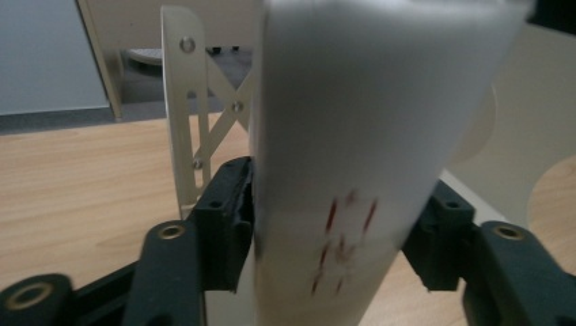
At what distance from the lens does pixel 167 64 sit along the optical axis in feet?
0.61

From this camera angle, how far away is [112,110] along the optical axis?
1431 millimetres

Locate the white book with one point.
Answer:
(353,136)

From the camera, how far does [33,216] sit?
9.73 inches

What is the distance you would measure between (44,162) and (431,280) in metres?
0.36

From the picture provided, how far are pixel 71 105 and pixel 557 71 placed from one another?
1656mm

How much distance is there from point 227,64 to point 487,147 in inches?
77.72

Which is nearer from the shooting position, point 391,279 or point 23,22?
point 391,279

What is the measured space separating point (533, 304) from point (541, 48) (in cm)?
29.6

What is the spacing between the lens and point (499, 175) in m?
0.30

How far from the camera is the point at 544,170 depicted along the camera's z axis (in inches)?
10.53

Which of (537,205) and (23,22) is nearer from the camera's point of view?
(537,205)

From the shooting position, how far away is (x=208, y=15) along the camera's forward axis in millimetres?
1302

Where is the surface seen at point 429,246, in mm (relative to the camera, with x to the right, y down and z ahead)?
(36, 21, 74)

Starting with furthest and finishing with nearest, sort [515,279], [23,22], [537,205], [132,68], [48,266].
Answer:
[132,68]
[23,22]
[537,205]
[48,266]
[515,279]

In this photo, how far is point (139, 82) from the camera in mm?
1759

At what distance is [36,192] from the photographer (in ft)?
0.88

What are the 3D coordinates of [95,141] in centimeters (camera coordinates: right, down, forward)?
(-21.7, -2.3, 33.1)
